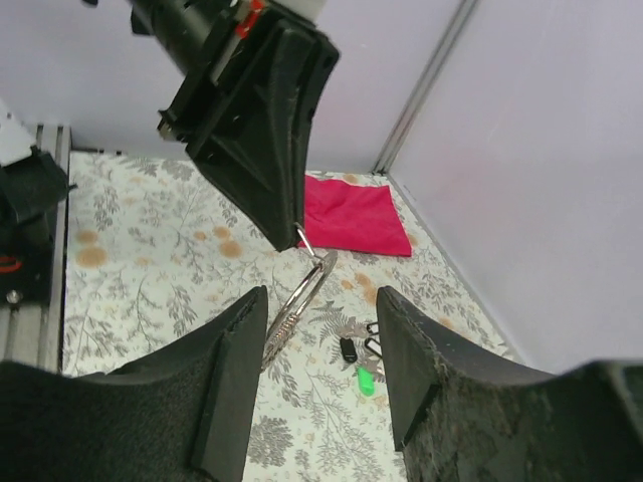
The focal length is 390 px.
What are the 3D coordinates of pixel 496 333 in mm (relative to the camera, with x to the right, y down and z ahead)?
(327, 169, 746)

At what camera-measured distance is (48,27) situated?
1.987 feet

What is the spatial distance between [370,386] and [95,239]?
452mm

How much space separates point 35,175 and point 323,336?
1.378 ft

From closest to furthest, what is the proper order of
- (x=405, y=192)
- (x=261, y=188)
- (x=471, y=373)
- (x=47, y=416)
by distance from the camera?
(x=47, y=416) → (x=471, y=373) → (x=261, y=188) → (x=405, y=192)

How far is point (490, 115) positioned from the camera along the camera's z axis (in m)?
0.78

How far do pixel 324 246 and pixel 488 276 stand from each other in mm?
350

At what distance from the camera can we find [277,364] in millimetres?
537

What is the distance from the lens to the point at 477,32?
2.632 ft

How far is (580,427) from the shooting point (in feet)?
0.12

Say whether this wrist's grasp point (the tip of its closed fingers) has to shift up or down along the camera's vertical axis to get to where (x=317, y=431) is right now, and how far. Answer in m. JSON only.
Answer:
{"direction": "down", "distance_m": 0.214}

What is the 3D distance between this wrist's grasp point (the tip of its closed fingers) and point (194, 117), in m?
0.15

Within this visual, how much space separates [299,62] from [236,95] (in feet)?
0.13

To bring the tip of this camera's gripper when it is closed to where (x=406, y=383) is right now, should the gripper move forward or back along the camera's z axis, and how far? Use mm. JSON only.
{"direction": "back", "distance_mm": 51}

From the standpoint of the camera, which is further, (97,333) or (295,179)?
(97,333)

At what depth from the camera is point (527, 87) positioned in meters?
0.71

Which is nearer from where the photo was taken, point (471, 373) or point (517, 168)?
point (471, 373)

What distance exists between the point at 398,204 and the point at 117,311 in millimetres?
661

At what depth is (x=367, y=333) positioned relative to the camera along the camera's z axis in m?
0.63

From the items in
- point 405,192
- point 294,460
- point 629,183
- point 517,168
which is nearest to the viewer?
point 294,460

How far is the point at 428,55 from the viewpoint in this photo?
88.0cm

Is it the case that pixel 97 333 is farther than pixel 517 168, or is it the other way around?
pixel 517 168

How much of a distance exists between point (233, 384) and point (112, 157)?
74.3 cm

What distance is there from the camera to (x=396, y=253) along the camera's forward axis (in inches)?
31.23

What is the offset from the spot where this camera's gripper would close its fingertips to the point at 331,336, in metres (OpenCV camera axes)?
(0.010, 0.121, 0.453)

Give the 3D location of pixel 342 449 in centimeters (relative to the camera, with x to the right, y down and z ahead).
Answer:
(2.1, 25.3, 48.6)

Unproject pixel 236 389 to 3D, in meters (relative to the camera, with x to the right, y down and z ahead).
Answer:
(-0.022, 0.036, 0.097)
